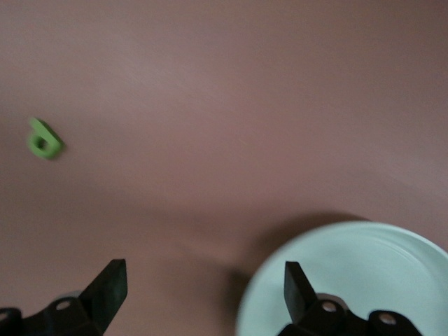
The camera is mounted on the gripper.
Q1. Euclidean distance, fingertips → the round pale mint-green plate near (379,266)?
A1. 0.161m from the fingertips.

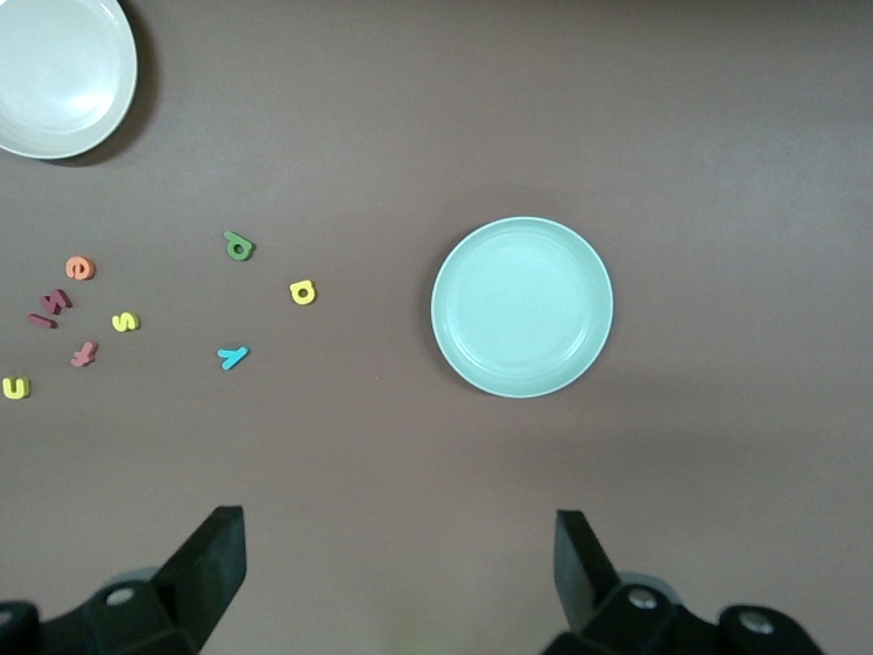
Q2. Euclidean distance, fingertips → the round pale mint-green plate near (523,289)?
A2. 0.450m from the fingertips.

